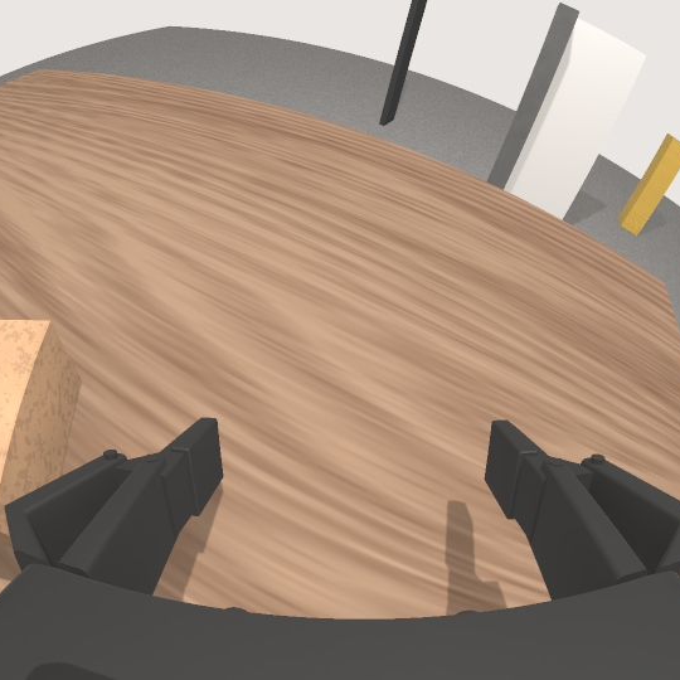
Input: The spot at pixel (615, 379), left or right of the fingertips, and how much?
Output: right 18.5 cm
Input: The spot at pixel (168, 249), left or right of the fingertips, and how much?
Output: left 11.9 cm
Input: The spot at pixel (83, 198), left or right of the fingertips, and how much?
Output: left 21.2 cm
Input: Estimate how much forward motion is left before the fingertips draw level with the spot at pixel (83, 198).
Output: 13.2 cm
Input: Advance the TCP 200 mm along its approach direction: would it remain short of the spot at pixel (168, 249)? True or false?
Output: false
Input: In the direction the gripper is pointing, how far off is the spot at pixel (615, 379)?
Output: 10.2 cm
